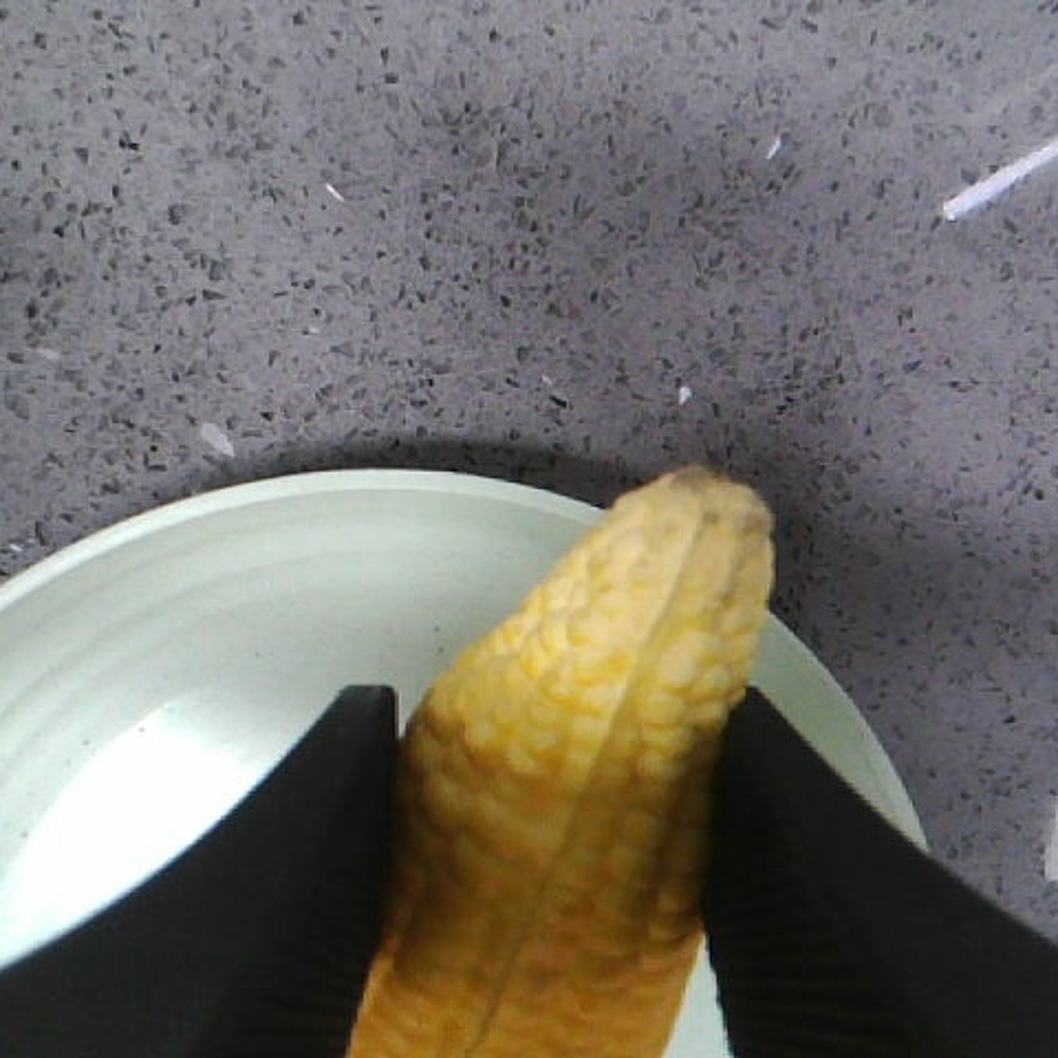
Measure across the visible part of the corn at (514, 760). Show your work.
Physical size: about 3.2 cm
Opposite edges: (403, 738), (710, 799)
Size in the image = sqrt((710 - 403)^2 + (799 - 738)^2) = 313 px
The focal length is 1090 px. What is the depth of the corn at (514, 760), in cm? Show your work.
Distance from the camera = focal length * physical size / size in the image = 1090 * 3.2 / 313 = 11.1 cm
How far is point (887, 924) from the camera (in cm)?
7.4
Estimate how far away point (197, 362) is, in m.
0.198
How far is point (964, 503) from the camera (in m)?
0.231
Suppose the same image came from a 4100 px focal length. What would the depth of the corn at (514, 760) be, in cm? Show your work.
Distance from the camera = focal length * physical size / size in the image = 4100 * 3.2 / 313 = 41.9 cm
